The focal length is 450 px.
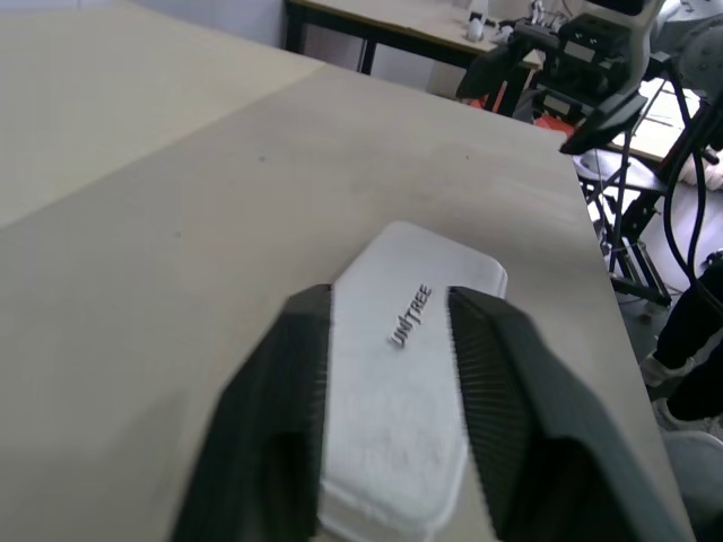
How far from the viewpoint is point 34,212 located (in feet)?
0.86

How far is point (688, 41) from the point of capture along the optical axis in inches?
12.53

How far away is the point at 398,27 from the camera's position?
42.47 inches

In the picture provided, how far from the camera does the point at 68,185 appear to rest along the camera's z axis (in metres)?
0.30

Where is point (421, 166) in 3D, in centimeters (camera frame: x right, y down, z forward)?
(6.2, -11.3, 45.8)

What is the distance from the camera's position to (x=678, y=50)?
1.069 feet

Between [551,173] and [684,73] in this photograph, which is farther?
[551,173]

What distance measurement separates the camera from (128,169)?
1.090 ft

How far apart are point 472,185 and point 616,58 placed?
0.18m

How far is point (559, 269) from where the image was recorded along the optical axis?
346mm

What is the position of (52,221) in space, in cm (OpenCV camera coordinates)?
(-18.2, -3.2, 25.8)

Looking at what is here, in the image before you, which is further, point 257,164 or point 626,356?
point 257,164

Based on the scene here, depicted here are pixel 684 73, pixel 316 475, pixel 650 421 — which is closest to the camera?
pixel 316 475

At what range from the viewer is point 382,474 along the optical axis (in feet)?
0.48

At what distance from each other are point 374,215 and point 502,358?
0.29 meters

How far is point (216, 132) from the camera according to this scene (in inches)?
16.83

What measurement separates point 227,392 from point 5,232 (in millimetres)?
254

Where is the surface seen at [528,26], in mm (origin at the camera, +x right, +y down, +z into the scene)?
(115, -173, 303)

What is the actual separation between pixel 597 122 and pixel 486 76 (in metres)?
0.09

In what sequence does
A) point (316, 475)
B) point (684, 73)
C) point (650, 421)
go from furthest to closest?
point (684, 73), point (650, 421), point (316, 475)

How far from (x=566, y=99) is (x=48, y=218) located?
1.116ft

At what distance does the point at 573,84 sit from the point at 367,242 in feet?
0.58

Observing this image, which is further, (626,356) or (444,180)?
(444,180)
